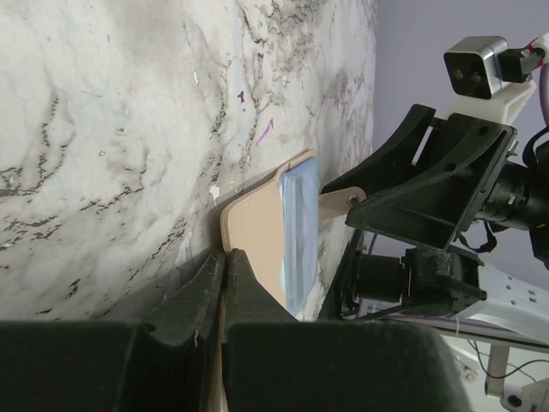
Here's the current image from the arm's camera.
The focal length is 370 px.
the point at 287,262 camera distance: 8.7 in
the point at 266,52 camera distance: 7.4 in
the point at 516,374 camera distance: 31.3 in
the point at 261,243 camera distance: 7.0 in
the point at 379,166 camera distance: 12.7 in
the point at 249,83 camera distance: 6.7 in
